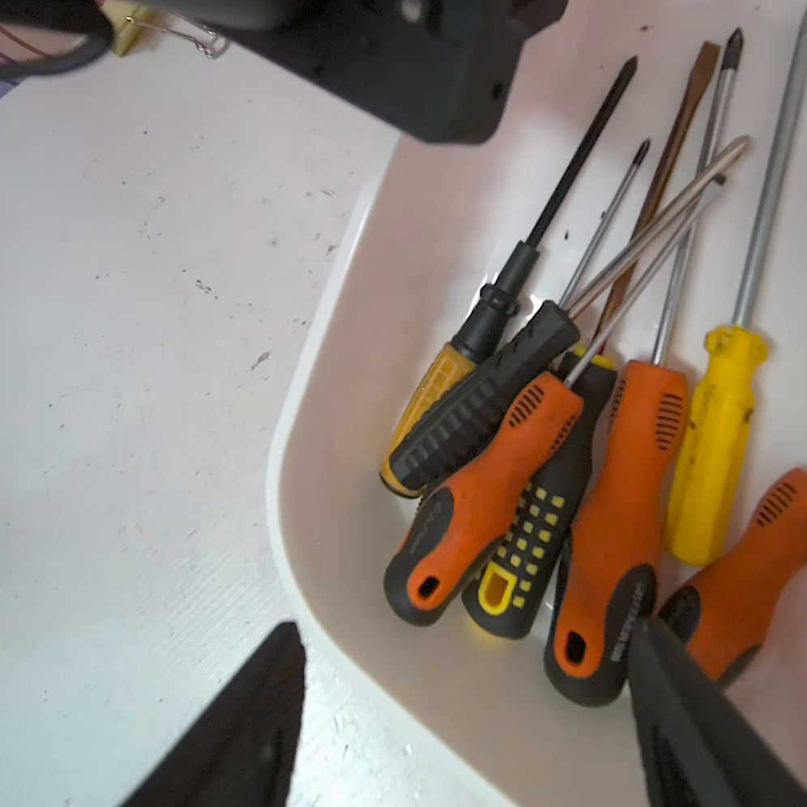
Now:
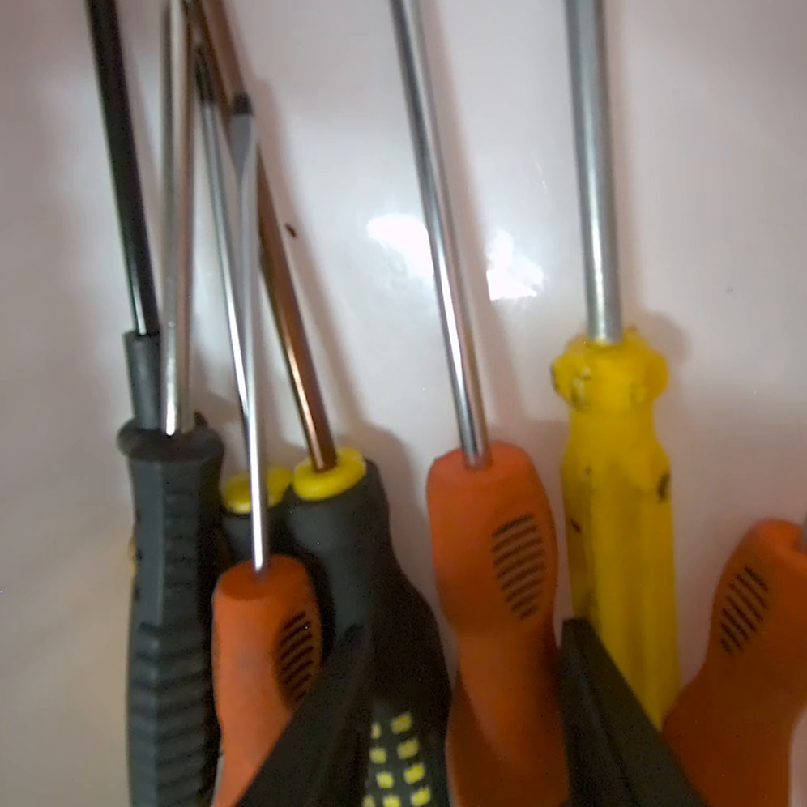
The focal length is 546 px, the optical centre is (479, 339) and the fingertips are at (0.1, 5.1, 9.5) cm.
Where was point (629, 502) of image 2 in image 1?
[730, 410]
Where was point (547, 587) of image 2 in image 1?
[676, 440]
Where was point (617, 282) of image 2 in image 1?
[752, 305]
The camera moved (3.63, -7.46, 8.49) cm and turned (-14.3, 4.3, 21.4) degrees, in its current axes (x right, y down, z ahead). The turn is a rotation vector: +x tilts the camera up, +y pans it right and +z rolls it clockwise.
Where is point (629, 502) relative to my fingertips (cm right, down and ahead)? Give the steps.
Same point in image 1: (730, 410)
Lens distortion: small
With the camera's turn undone = (730, 410) rotated by (14.3, -4.3, -21.4) degrees = (670, 188)
Shift in y = 188 - 502 = -314 px
Pixels from centre = 188 - 339 = -151 px
Depth = (focal length * move down - pixels from centre * move ahead) / shift = (546 * (-7.46) - (-151) * 8.49) / (-314) = (-4073.16 - (-1281.99)) / (-314) = -2791.17 / (-314) = 8.9 cm
Right of the camera ≈ 2.4 cm
Down from the camera ≈ 2.5 cm
Offset = (right, down, depth) - fingertips = (2.4, 2.5, 8.9) - (0.1, 5.1, 9.5) = (2.3, -2.6, -0.6) cm
Between the fingers? no
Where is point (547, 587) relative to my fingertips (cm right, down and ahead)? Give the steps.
Same point in image 1: (676, 440)
Lens distortion: small
With the camera's turn undone = (676, 440) rotated by (14.3, -4.3, -21.4) degrees = (629, 235)
Shift in y = 235 - 587 = -352 px
Pixels from centre = 235 - 339 = -104 px
Depth = (focal length * move down - pixels from centre * move ahead) / shift = (546 * (-7.46) - (-104) * 8.49) / (-352) = (-4073.16 - (-882.96)) / (-352) = -3190.2 / (-352) = 9.1 cm
Right of the camera ≈ 1.1 cm
Down from the camera ≈ 3.8 cm
Offset = (right, down, depth) - fingertips = (1.1, 3.8, 9.1) - (0.1, 5.1, 9.5) = (1.0, -1.3, -0.4) cm
Between the fingers? maybe
